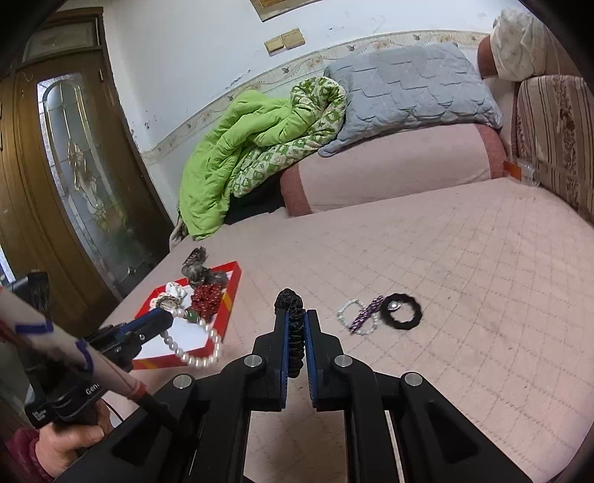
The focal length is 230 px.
(1) Camera-to-pixel x=208, y=143 range? Answer in a sentence.
Solution: The camera is 34.4 in from pixel x=208, y=143.
(2) Camera-to-pixel x=406, y=307 range? Answer in a sentence.
Solution: The camera is 10.7 in from pixel x=406, y=307.
(3) Camera-to-pixel x=308, y=107 range? Answer in a sentence.
Solution: The camera is 24.4 in from pixel x=308, y=107.
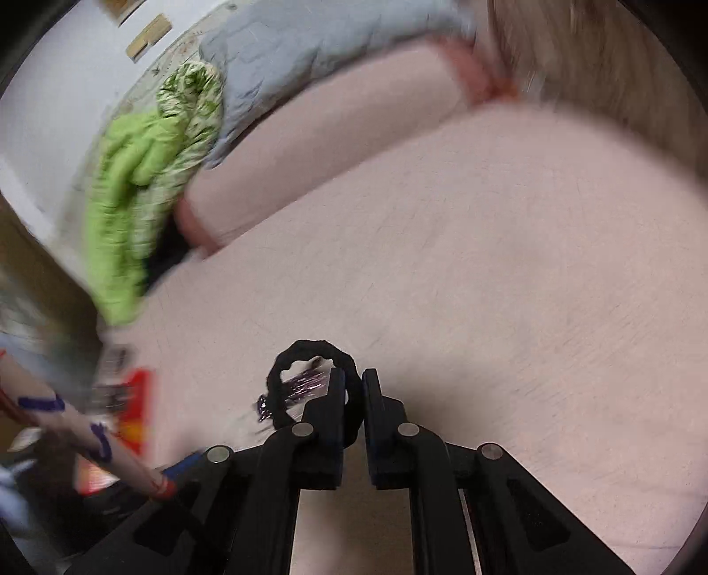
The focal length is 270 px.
(4) Camera-to-pixel x=483, y=199 range? Answer in a sentence.
Solution: The camera is 9.5 in from pixel x=483, y=199.
(5) Camera-to-pixel x=331, y=326 range? Answer in a sentence.
Solution: The camera is 9.7 in from pixel x=331, y=326.
(6) Camera-to-pixel x=172, y=148 range? Answer in a sentence.
Solution: The camera is 17.8 in from pixel x=172, y=148.
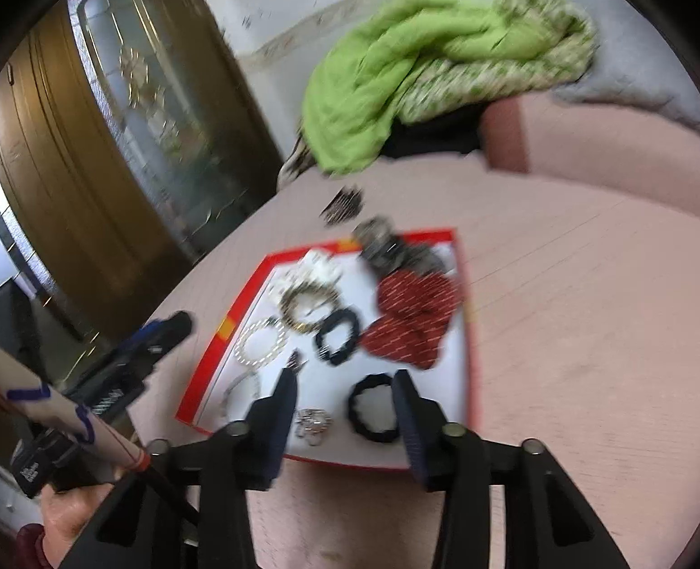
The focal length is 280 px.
(7) Camera-to-pixel x=517, y=206 range? Answer in a sentence.
Solution: The camera is 14.4 in from pixel x=517, y=206.
(8) Camera-to-pixel x=510, y=409 range? Answer in a sentence.
Solution: The camera is 6.6 in from pixel x=510, y=409.
(9) Camera-to-pixel x=346, y=111 range? Answer in a sentence.
Solution: The camera is 22.2 in from pixel x=346, y=111.
